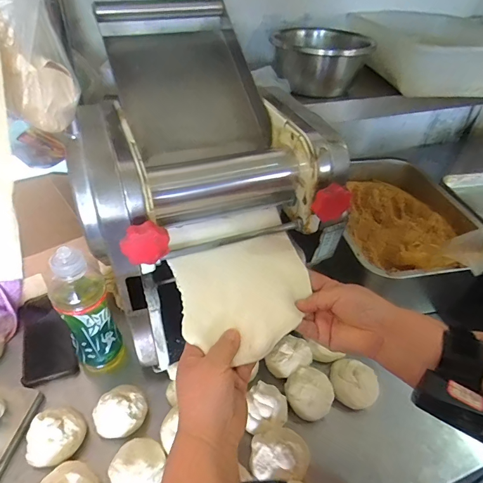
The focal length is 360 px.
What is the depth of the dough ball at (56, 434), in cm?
48.1
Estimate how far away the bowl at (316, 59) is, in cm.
68.8
